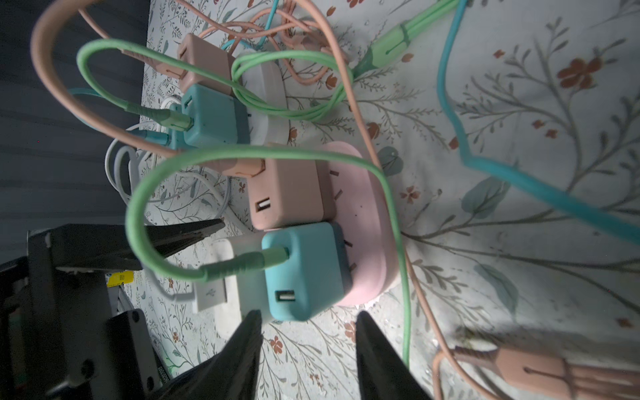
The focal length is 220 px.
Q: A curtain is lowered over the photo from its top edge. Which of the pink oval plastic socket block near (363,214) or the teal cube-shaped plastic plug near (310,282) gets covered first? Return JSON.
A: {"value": "the pink oval plastic socket block"}
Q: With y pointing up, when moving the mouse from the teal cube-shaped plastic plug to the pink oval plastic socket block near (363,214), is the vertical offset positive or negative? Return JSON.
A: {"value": "positive"}
